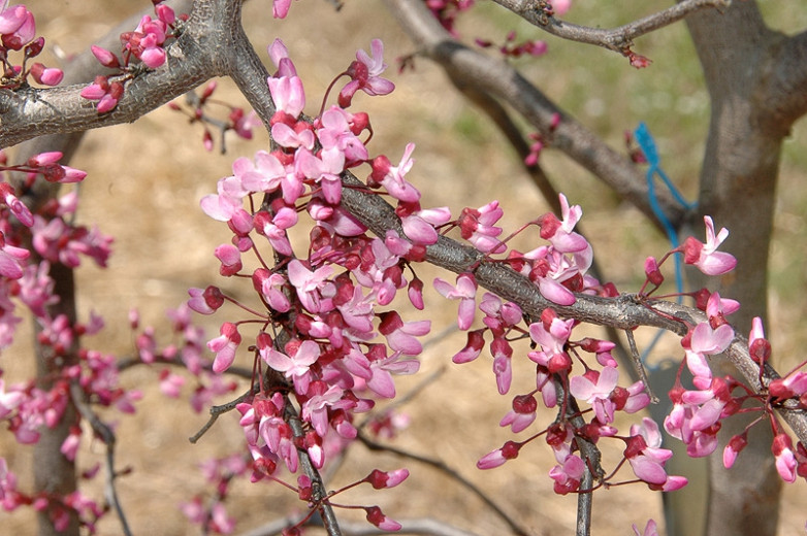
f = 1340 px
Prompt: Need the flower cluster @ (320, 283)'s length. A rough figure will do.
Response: About 10cm

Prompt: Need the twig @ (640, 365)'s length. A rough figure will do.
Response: About 2cm

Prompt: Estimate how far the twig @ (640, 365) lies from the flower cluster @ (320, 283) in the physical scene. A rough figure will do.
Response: About 7cm

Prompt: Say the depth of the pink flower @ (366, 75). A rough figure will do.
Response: About 30cm

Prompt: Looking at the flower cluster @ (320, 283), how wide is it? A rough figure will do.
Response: About 5cm

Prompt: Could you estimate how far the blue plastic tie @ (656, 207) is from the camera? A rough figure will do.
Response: About 46cm

